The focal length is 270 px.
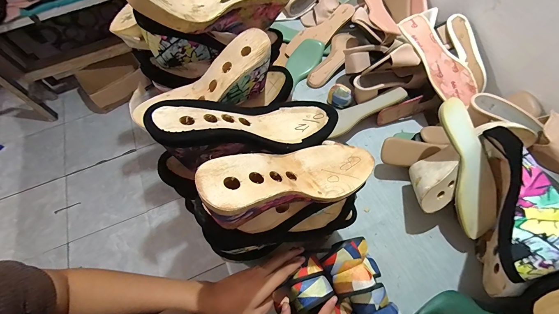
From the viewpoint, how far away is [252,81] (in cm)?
39.5

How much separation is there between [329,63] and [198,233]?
3.129 ft

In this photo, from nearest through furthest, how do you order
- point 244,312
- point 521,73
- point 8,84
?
point 244,312 → point 521,73 → point 8,84

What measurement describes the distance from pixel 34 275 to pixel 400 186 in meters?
0.595

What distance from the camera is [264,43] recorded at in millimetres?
368

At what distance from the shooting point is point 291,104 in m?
0.407

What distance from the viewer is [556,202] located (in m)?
0.347

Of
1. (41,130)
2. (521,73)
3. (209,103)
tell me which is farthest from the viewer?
(41,130)

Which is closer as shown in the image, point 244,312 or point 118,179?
point 244,312

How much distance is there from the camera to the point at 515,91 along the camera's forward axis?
1.844ft

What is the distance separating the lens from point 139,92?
41.9 centimetres

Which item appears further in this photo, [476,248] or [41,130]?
[41,130]

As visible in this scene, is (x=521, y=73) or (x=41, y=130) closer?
(x=521, y=73)

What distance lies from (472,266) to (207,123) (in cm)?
53.1

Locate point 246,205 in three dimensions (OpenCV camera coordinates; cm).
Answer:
(-3.0, 4.4, 23.8)

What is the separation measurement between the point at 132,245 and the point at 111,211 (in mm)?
220

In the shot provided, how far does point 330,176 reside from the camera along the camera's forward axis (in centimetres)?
35.2

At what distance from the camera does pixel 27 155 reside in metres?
1.440

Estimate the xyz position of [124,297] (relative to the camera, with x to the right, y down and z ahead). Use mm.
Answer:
(-199, 181, 342)

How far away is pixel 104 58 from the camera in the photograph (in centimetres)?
160.2

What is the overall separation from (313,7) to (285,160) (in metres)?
0.704

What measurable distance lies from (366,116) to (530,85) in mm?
320

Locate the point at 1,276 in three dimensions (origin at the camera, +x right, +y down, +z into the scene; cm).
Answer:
(-26.3, 11.3, 25.2)
